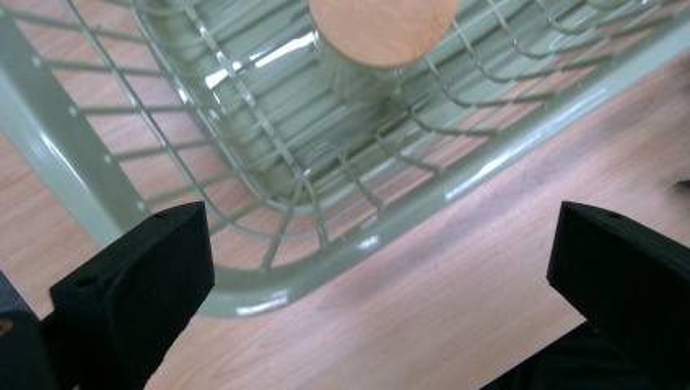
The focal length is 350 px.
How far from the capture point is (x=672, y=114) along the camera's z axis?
29.5 centimetres

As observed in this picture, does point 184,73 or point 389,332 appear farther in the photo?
point 389,332

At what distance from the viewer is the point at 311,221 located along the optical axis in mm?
288

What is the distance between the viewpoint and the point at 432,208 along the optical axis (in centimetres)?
14.3

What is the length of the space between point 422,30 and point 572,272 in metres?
0.117

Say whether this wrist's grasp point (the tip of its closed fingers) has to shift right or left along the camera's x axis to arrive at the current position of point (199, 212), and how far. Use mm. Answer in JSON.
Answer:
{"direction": "left", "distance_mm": 46}

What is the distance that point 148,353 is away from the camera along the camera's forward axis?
6.7 cm

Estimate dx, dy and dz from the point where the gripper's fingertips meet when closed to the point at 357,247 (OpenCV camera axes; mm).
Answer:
(-5, 15, 28)

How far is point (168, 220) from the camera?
0.080m

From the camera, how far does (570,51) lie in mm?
268

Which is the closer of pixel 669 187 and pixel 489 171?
pixel 489 171

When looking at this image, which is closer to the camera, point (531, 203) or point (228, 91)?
point (228, 91)

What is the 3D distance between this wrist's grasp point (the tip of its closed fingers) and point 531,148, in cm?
7.6

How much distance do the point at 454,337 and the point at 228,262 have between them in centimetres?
20.0

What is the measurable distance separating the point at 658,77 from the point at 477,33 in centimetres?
16.3

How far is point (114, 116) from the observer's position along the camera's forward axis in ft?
0.907

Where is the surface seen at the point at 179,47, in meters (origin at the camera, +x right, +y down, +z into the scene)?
(-0.116, -0.104, 0.249)

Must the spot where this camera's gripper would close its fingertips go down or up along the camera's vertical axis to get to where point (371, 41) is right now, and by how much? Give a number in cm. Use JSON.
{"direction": "up", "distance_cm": 7.4}

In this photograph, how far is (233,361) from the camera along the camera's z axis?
293 mm

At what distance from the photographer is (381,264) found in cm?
29.2

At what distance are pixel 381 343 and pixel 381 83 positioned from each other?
21.2 centimetres

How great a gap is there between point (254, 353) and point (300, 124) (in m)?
0.192

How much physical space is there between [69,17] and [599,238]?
0.356m

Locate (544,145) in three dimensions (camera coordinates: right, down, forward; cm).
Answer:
(16.8, -4.1, 29.2)

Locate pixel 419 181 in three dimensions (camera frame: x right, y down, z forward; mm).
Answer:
(62, -11, 288)

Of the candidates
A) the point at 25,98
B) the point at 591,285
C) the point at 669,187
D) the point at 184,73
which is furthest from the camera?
the point at 669,187

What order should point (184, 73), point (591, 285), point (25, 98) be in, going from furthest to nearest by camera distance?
point (184, 73), point (25, 98), point (591, 285)
